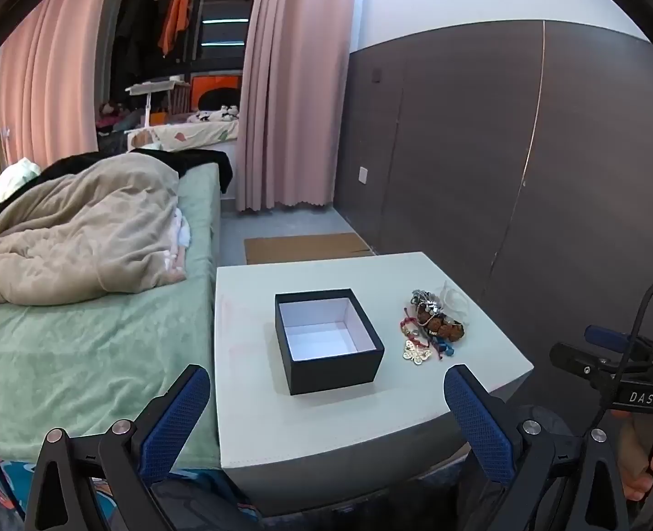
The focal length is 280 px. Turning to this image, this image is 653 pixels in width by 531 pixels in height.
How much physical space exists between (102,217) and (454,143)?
1.109 metres

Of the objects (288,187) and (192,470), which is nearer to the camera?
(192,470)

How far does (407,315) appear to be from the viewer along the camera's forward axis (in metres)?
0.430

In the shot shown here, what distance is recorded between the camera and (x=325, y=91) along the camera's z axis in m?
1.550

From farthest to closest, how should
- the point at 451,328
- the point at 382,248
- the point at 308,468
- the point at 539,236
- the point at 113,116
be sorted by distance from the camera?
the point at 113,116 > the point at 382,248 > the point at 539,236 > the point at 451,328 > the point at 308,468

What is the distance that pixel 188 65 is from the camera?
192.2cm

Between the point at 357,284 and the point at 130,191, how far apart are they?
2.050ft

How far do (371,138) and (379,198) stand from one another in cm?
37.0

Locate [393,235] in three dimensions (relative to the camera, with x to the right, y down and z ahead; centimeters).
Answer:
(33.0, -15.1, 136.5)

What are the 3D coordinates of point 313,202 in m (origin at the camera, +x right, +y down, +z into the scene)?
(-0.094, -0.450, 1.972)

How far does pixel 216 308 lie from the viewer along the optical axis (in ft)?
1.312

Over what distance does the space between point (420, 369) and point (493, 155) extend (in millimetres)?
750

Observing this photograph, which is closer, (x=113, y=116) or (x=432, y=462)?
(x=432, y=462)

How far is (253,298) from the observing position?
431mm

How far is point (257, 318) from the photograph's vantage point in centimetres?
39.5

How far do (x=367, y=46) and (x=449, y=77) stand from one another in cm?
86.6

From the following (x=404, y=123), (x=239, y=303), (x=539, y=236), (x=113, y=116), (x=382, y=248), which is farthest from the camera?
(x=113, y=116)

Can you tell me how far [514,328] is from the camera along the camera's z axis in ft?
2.291

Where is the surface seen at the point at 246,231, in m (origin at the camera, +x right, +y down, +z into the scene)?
(-0.483, -0.208, 1.651)

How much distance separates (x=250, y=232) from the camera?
165.7cm

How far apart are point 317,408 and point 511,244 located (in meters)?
0.744

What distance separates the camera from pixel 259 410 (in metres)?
0.266

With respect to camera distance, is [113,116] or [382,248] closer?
[382,248]
